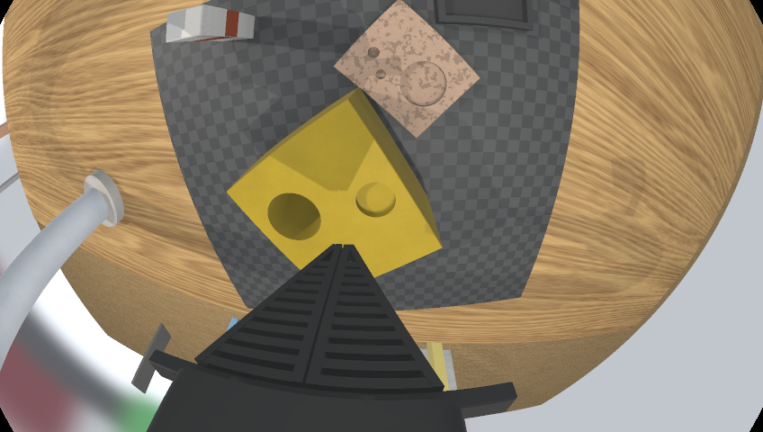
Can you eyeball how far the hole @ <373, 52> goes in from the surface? 0.8 centimetres
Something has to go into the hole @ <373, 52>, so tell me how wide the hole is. 0.9 centimetres
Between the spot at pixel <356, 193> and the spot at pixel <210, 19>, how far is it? 15.2 centimetres
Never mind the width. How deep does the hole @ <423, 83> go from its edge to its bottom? 0.6 centimetres
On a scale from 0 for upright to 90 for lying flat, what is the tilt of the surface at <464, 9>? 90 degrees
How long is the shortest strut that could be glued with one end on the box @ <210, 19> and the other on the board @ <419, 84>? 7.8 centimetres
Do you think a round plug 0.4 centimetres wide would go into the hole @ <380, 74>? yes
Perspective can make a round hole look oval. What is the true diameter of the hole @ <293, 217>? 3.9 centimetres
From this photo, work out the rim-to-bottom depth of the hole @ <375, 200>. 0.5 centimetres
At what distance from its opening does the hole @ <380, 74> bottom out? 0.4 centimetres
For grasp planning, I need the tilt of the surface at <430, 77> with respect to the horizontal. 0 degrees
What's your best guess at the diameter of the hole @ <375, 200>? 2.6 centimetres
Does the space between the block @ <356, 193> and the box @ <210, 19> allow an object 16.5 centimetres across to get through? no
